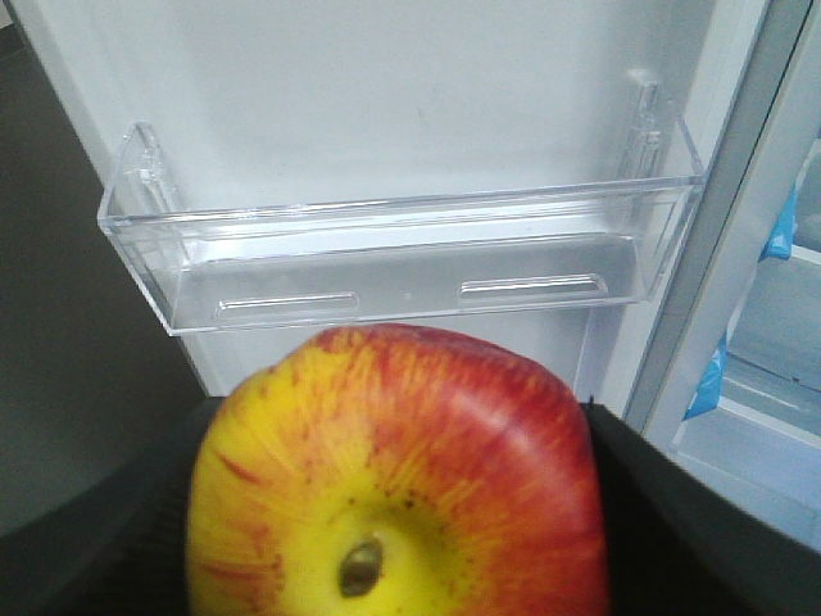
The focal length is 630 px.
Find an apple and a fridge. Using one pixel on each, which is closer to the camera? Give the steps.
Apple: pixel (403, 469), depth ≈ 8.5 cm
Fridge: pixel (511, 154), depth ≈ 37.4 cm
Comparison: 8.5 < 37.4
Answer: apple
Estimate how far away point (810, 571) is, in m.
0.064
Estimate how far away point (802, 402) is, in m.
1.141
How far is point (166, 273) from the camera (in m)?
0.366
